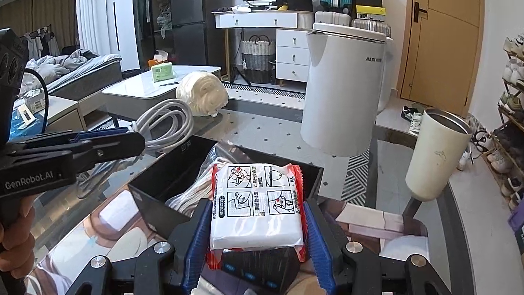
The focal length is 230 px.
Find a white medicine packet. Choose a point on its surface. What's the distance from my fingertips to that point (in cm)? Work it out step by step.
Where the fingertips would meet: at (259, 211), depth ~ 12.9 cm
White medicine packet: at (256, 203), depth ~ 10.7 cm
Forward = object depth - fingertip depth = 10.7 - 12.9 = -2.2 cm
Right of the fingertips ~ -0.2 cm
Down from the fingertips ~ -1.0 cm
Straight-line distance = sqrt(forward**2 + right**2 + down**2) = sqrt((-2.2)**2 + (-0.2)**2 + (-1.0)**2) = 2.4 cm
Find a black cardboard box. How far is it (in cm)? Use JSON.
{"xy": [172, 174], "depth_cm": 26.8}
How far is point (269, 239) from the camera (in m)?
0.097
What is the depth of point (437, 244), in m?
0.204
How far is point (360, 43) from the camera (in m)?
0.280
